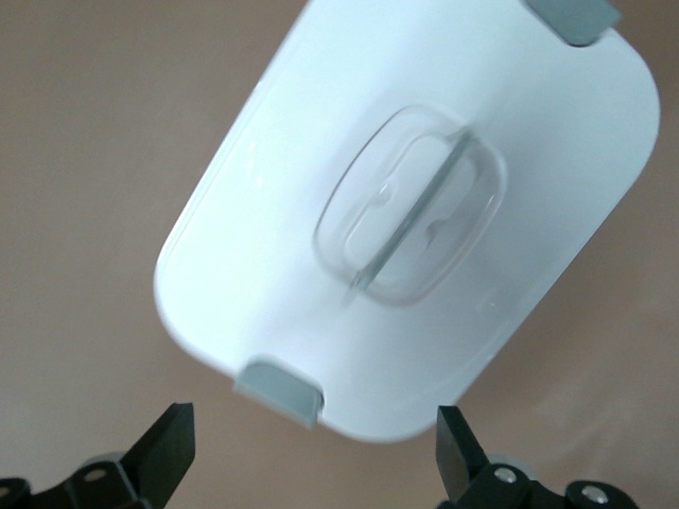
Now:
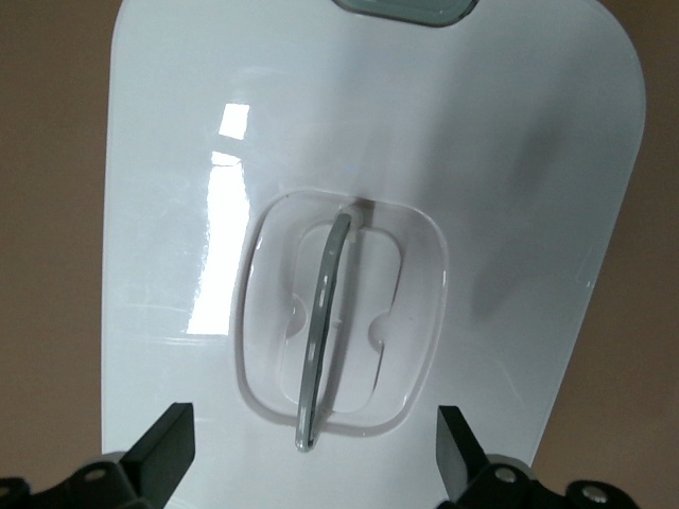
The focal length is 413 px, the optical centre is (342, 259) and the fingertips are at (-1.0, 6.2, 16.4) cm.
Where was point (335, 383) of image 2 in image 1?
[388, 256]
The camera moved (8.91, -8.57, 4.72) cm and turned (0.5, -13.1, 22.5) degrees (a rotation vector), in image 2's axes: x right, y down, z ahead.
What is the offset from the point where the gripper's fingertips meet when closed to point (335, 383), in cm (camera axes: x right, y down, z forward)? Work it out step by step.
Match in image 1: (388, 256)
Lens distortion: small
Corrected for the turn = (388, 256) rotated by (-0.5, 13.1, -22.5) degrees = (481, 222)
Parallax in y = 222 - 383 = -161 px
Pixels from centre = 222 - 259 = -37 px
Depth = (focal length * move down - pixels from centre * move ahead) / parallax = (413 * (-8.57) - (-37) * 4.72) / (-161) = (-3539.41 - (-174.64)) / (-161) = -3364.77 / (-161) = 20.9 cm
Right of the camera = (x - centre x) * depth / focal length = (335 - 342) * 20.9 / 413 = -0.4 cm
Down from the camera = (y - centre y) * depth / focal length = (383 - 259) * 20.9 / 413 = 6.3 cm
From the fingertips = (right, down, depth) - fingertips = (-0.4, 6.3, 20.9) - (-1.0, 6.2, 16.4) = (0.6, 0.1, 4.5) cm
Between the fingers? no
